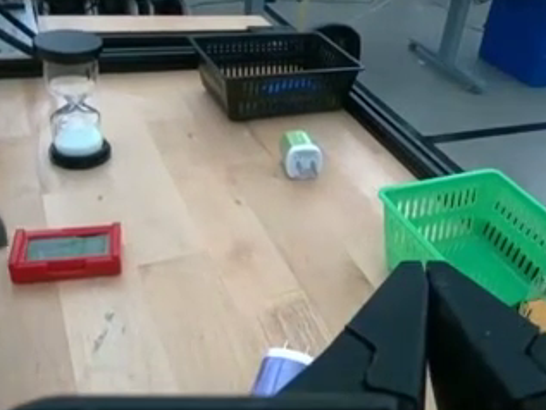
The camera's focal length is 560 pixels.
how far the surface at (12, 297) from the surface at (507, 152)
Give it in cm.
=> 232.3 cm
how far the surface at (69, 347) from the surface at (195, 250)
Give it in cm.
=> 10.3 cm
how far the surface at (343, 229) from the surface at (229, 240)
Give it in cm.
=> 8.7 cm
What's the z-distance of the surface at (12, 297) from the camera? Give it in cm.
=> 35.7 cm
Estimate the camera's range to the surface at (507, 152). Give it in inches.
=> 91.9 in
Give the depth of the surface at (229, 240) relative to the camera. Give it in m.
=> 0.412 m
